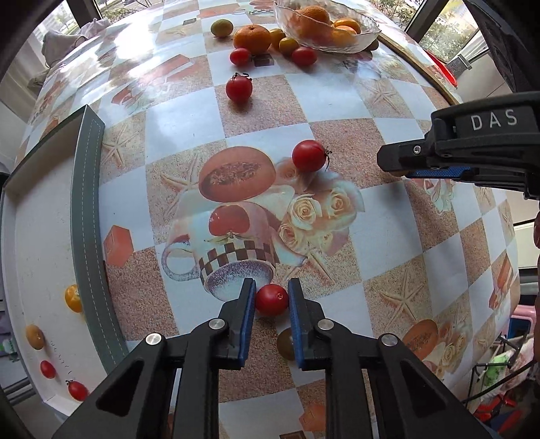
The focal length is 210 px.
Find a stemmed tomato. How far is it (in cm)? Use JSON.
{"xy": [308, 156], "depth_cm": 12.5}
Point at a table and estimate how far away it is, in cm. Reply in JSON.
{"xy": [388, 230], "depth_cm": 14.0}
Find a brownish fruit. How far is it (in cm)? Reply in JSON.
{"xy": [285, 343], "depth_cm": 11.0}
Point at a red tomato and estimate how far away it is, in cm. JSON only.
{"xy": [272, 300], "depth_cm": 10.9}
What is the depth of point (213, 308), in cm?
12.4
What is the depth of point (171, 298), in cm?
12.3
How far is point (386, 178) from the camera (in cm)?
14.6
